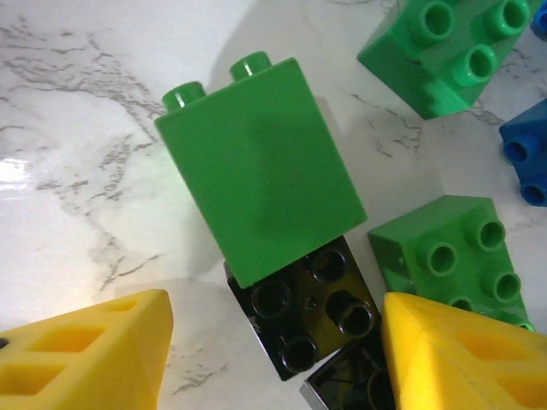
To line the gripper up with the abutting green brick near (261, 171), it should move 0.003 metres left and 0.045 metres up.
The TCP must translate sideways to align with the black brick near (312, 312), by 0.010 metres right.
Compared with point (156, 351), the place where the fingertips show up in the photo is higher.
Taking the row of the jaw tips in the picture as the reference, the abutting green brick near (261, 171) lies above it.
